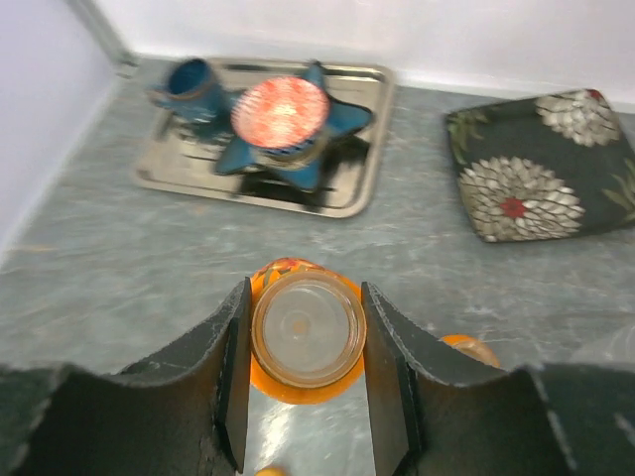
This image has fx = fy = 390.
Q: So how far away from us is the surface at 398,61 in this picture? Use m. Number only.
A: 0.561
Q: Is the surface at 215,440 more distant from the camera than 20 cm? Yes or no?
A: no
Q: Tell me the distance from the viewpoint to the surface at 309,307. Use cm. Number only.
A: 13.6
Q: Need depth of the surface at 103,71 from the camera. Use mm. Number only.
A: 718
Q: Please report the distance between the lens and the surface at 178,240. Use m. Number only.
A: 0.511
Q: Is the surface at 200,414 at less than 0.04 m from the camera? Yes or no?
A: no
